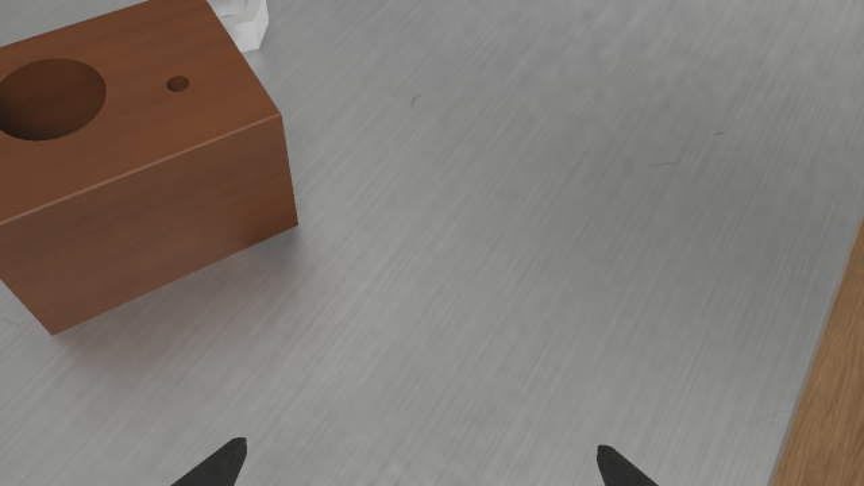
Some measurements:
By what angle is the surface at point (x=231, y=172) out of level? ~90°.
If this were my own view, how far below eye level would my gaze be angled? ~58°.
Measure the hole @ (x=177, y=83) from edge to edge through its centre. ~0.6 cm.
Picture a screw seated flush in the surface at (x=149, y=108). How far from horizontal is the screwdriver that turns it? ~90°.
